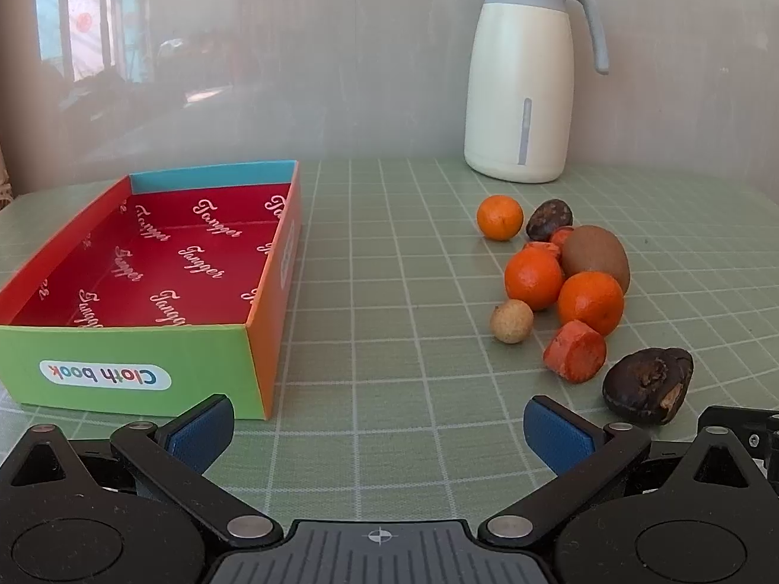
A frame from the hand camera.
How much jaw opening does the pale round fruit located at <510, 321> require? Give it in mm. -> 25 mm
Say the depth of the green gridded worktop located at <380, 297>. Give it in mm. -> 297 mm
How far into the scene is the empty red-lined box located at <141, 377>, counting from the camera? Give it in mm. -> 181 mm
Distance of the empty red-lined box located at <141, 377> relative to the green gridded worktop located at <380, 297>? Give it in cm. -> 16.4 cm
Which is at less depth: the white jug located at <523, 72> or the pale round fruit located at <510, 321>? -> the pale round fruit
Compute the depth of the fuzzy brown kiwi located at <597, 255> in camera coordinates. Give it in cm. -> 26.9 cm
